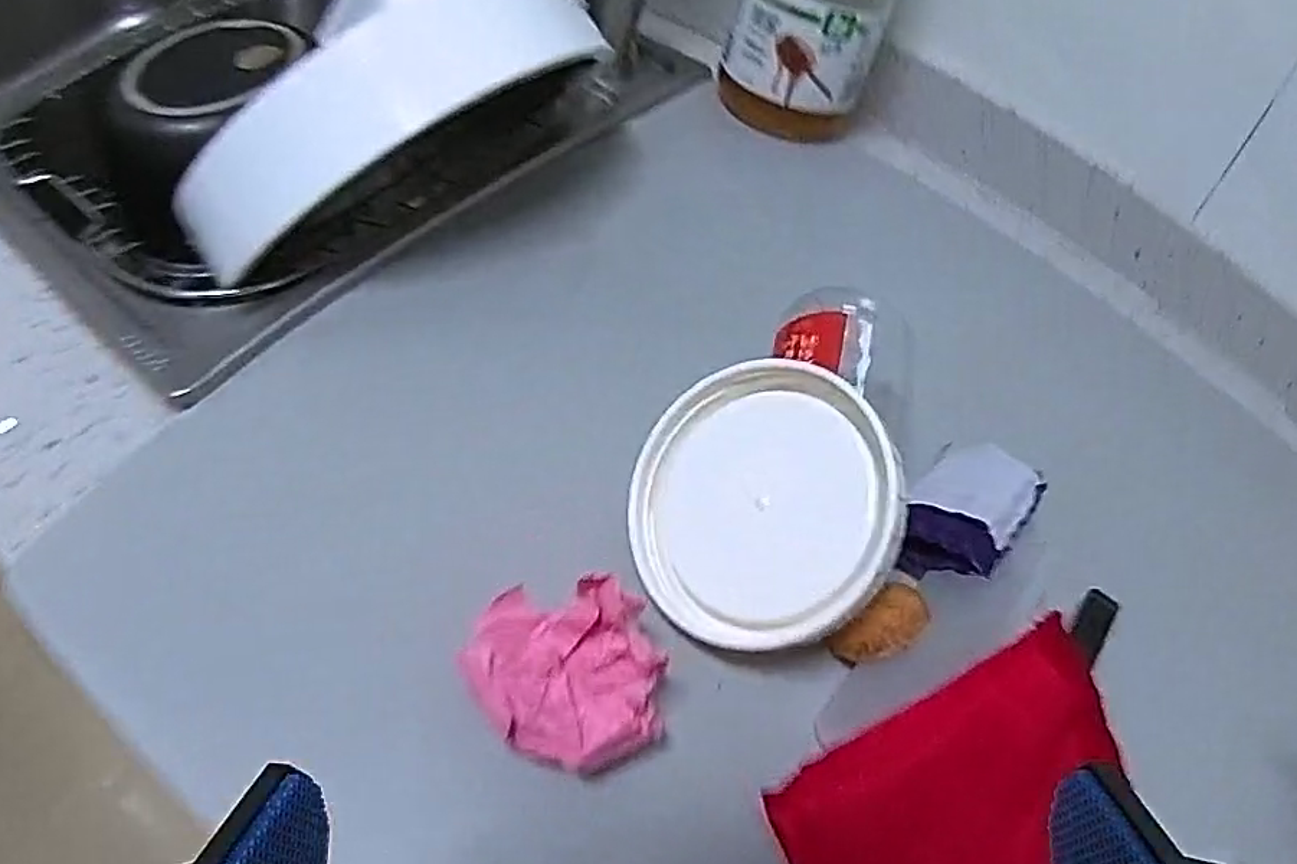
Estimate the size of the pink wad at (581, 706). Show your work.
Real size ~ 5.6 cm
Edge pixels: (535, 599), (608, 768)
Size in the image = sqrt((608 - 535)**2 + (768 - 599)**2) = 184 px
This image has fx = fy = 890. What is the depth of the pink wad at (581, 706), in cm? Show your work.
Distance = focal length * real size / size in the image = 890 * 5.6 / 184 = 27.1 cm
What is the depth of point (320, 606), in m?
0.281
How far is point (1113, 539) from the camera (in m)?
0.383
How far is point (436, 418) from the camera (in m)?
0.334
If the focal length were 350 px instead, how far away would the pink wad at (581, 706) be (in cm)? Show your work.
Distance = focal length * real size / size in the image = 350 * 5.6 / 184 = 10.7 cm
